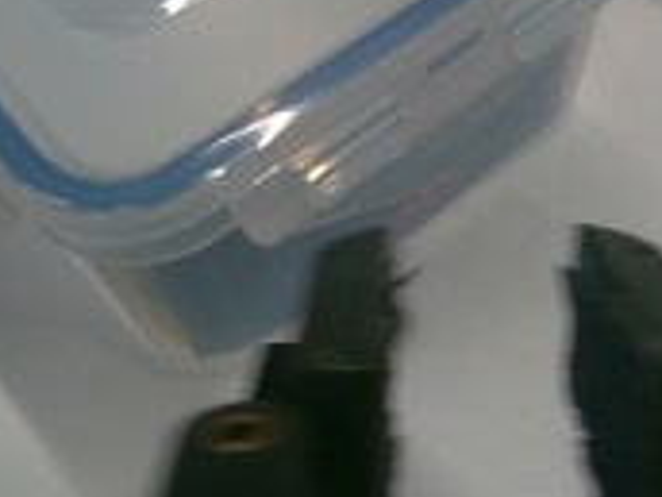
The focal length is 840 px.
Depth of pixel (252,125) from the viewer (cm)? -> Approx. 11.8cm
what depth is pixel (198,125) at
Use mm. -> Approx. 119mm
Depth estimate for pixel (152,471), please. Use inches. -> Approx. 6.4in
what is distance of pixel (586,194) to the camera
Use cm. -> Approx. 18.4cm
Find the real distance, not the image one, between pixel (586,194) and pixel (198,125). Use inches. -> Approx. 3.9in
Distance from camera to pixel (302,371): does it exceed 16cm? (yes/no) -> No
